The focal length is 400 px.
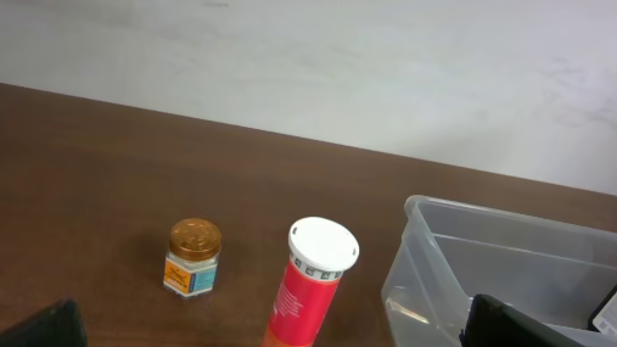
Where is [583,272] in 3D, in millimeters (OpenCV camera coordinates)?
(254, 92, 383)

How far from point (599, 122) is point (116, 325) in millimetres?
796

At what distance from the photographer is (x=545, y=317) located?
39.8cm

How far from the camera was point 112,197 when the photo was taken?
39.0 cm

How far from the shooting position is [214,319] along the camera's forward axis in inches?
11.69

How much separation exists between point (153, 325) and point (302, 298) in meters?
0.156

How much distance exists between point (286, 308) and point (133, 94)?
50.0 centimetres

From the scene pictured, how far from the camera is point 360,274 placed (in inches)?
15.52

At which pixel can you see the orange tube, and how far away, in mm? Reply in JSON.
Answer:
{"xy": [296, 313], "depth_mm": 184}

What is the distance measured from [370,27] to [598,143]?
1.558ft

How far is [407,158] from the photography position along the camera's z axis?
0.688m

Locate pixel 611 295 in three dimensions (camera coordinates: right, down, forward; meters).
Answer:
(0.276, 0.111, 0.379)

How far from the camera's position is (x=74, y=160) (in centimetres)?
42.8

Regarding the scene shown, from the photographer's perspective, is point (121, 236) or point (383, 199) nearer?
point (121, 236)

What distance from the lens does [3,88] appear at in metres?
0.528

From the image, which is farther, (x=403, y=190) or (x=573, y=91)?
(x=573, y=91)

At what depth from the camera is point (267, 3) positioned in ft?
1.781

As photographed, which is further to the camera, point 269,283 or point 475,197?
point 475,197
